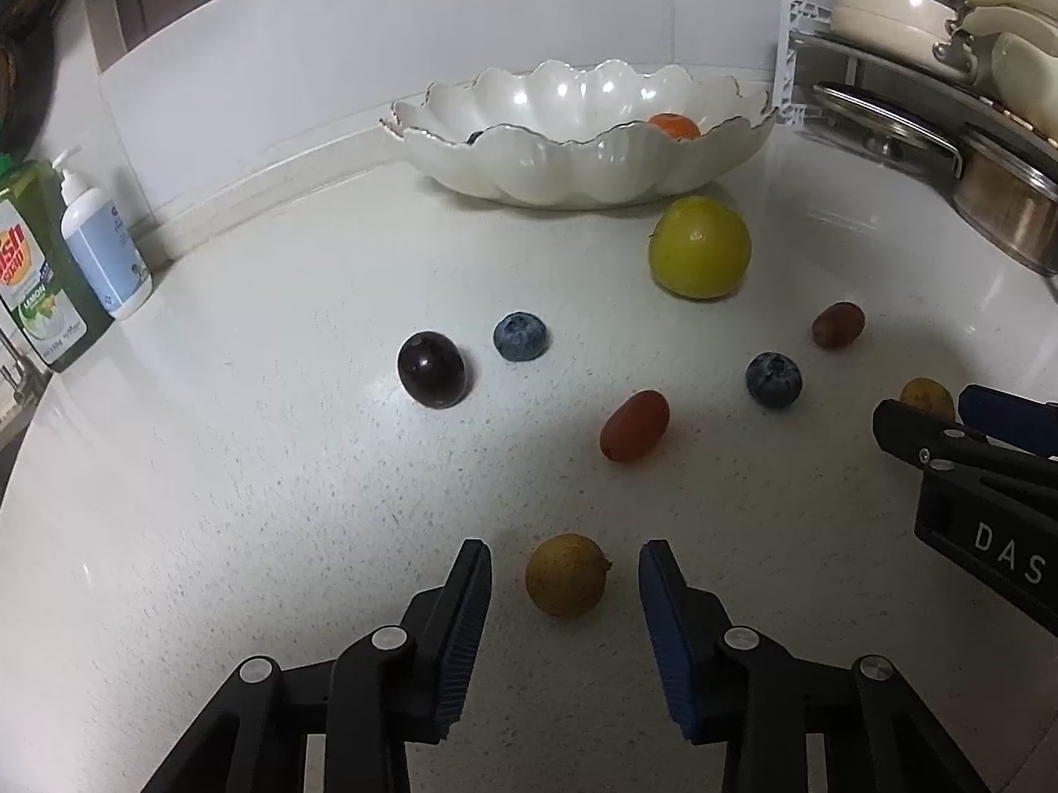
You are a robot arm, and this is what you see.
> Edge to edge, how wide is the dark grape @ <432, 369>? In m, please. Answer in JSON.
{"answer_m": 0.031}
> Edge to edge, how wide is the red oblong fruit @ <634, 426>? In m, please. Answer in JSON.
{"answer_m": 0.018}
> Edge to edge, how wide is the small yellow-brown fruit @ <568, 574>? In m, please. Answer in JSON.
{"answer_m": 0.021}
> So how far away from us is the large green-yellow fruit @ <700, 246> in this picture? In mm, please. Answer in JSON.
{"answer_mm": 179}
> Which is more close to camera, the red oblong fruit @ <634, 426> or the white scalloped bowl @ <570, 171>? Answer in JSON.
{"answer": "red oblong fruit"}
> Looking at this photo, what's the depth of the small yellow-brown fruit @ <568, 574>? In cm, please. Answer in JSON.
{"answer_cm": 11.6}
